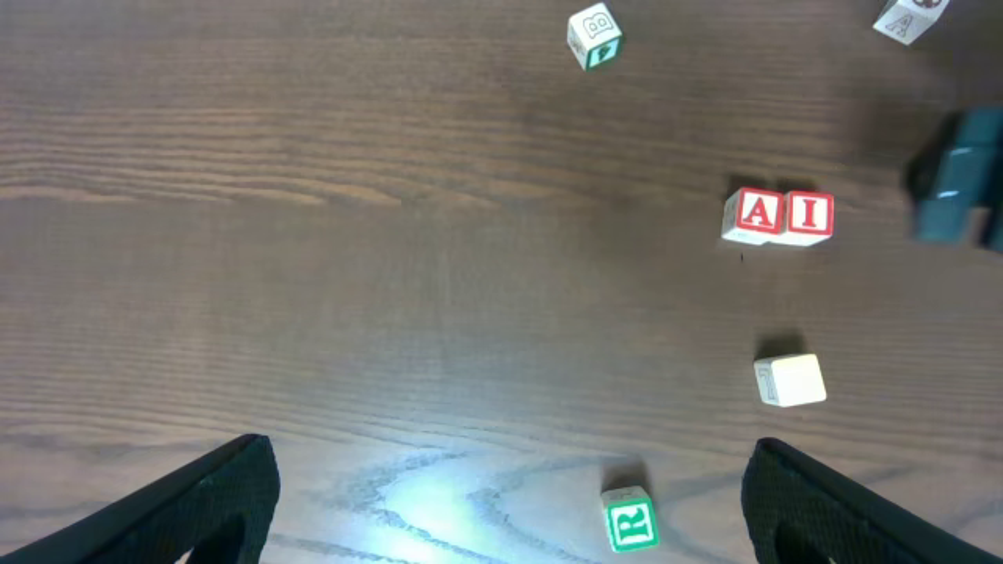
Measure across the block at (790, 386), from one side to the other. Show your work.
Real span ≈ 3.2 cm
Edge pixels: (786, 355), (793, 405)
Span in pixels = √((793 − 786)² + (405 − 355)²) = 50 px
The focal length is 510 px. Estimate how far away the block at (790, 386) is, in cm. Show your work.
Distance = focal length × real span / span in pixels = 510 × 3.2 / 50 = 32.6 cm
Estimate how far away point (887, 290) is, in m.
0.361
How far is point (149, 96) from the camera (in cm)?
42.1
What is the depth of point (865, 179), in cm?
37.4
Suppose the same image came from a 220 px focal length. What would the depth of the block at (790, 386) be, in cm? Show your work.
Distance = focal length × real span / span in pixels = 220 × 3.2 / 50 = 14.1 cm
